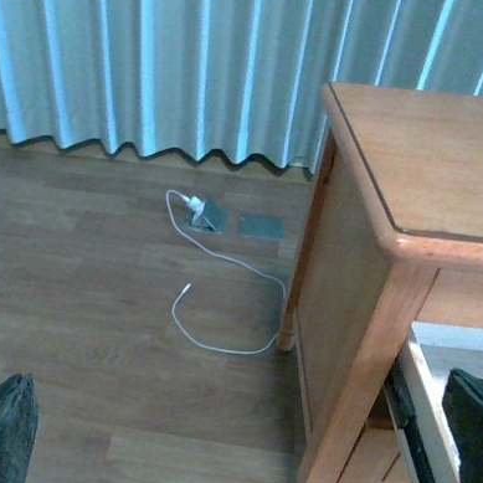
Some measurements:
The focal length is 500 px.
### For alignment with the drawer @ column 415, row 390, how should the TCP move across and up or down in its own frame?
0.20 meters to the right and 0.22 meters down

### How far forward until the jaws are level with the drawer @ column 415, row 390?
0.26 meters

